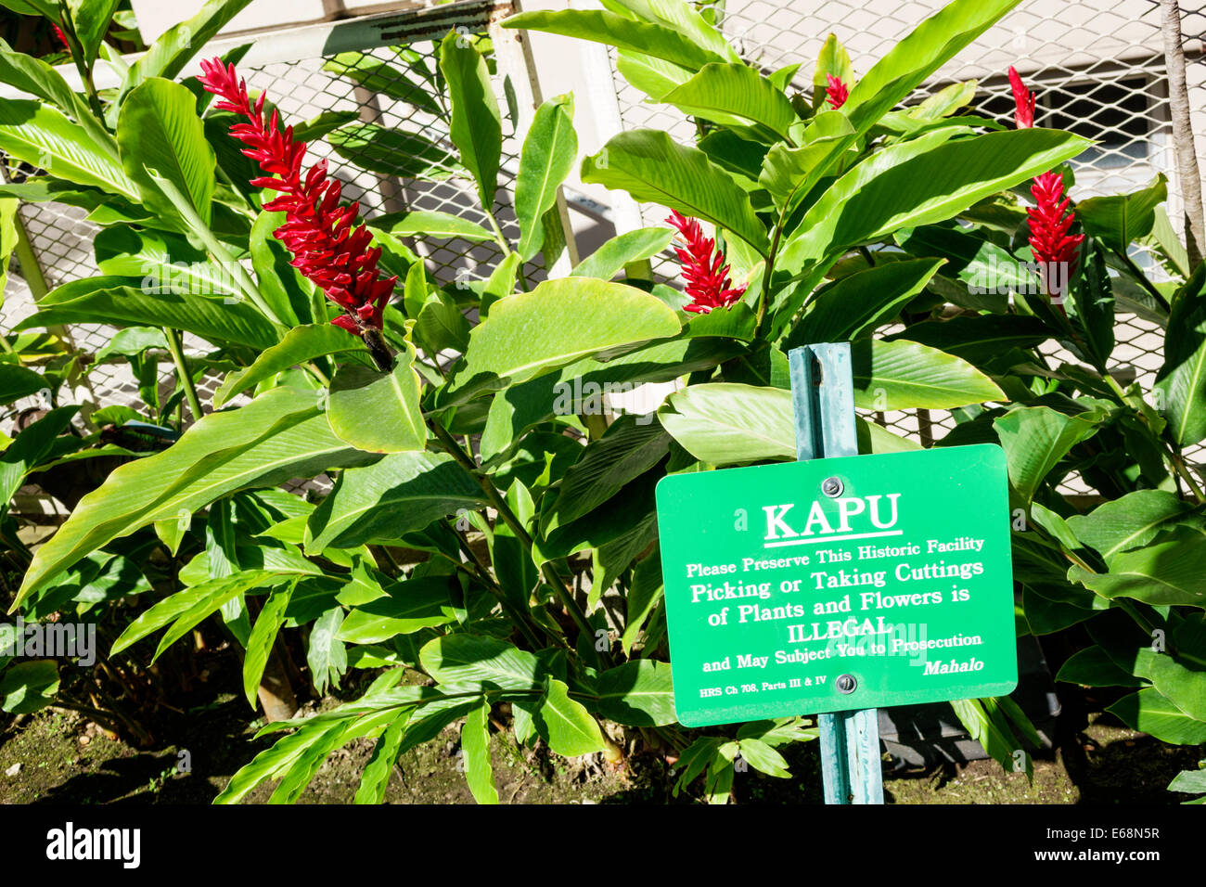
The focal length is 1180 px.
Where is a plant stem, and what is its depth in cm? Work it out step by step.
Location: (514, 525)
Edge pixels: (434, 421), (591, 636)
Size in pixels = √((591 − 434)² + (636 − 421)²) = 266 px
Actual size ≈ 31.7 cm
Distance from the camera = focal length × actual size / size in pixels = 1180 × 31.7 / 266 = 140.6 cm
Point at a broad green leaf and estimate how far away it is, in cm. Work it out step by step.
Location: (199, 476)
Edge pixels: (25, 573), (326, 417)
Size in pixels = √((326 − 25)² + (573 − 417)²) = 339 px
Actual size ≈ 30.5 cm
Distance from the camera = focal length × actual size / size in pixels = 1180 × 30.5 / 339 = 106.2 cm
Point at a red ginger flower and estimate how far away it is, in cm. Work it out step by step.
Location: (312, 215)
Edge pixels: (215, 58), (391, 357)
Size in pixels = √((391 − 215)² + (357 − 58)²) = 347 px
Actual size ≈ 30.8 cm
Distance from the camera = focal length × actual size / size in pixels = 1180 × 30.8 / 347 = 104.7 cm
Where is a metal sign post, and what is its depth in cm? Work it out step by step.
Location: (824, 443)
Edge pixels: (820, 345), (856, 802)
Size in pixels = √((856 − 820)² + (802 − 345)²) = 458 px
Actual size ≈ 38.5 cm
Distance from the camera = focal length × actual size / size in pixels = 1180 × 38.5 / 458 = 99.2 cm
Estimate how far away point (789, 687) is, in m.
1.020
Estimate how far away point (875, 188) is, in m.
1.134
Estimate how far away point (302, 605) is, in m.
1.692
